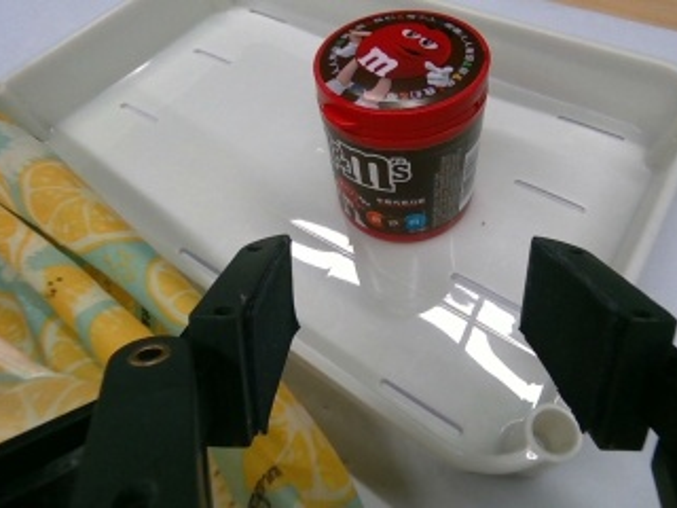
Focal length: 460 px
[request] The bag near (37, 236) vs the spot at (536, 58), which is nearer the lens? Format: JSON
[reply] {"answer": "bag near (37, 236)"}
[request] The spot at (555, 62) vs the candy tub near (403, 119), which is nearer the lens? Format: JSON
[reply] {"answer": "candy tub near (403, 119)"}
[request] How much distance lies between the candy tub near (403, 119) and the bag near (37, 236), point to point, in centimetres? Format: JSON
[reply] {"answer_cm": 12.5}
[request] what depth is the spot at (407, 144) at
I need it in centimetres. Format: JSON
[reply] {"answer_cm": 15.9}
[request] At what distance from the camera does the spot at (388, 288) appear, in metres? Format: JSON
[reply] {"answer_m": 0.199}
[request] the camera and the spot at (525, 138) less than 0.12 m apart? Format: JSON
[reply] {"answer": false}
